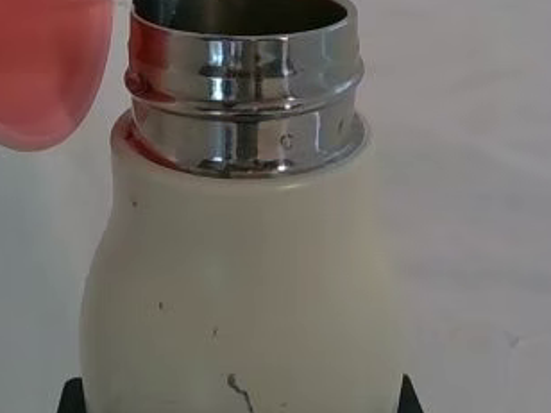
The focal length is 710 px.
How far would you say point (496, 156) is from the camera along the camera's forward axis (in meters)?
0.451

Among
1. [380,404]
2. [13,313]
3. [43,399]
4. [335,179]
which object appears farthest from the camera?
[43,399]

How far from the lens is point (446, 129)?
0.457m

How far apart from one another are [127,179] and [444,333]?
36.8 centimetres

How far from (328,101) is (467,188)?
1.155ft

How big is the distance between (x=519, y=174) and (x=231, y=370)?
0.359 m

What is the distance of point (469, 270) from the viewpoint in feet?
1.493

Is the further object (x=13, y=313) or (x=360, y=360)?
(x=13, y=313)

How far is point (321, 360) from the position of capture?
132mm

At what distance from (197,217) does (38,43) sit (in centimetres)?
5.7

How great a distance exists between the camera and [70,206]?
1.012ft

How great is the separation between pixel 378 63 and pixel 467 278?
148mm

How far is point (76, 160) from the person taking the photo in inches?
12.26

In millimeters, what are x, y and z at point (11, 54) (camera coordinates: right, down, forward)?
(-57, -33, 145)

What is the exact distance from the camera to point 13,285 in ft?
0.861

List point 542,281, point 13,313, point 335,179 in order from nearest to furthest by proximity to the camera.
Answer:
1. point 335,179
2. point 13,313
3. point 542,281

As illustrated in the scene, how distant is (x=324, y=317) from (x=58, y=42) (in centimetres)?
7.9

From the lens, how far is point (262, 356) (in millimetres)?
128

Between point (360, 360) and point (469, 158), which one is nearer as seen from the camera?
point (360, 360)

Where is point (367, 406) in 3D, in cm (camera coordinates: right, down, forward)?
(1.8, 3.9, 14.2)

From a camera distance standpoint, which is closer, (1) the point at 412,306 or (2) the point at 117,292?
(2) the point at 117,292

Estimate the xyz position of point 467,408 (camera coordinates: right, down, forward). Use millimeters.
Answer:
(118, 125, 456)

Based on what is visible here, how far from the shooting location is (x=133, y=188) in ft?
0.412
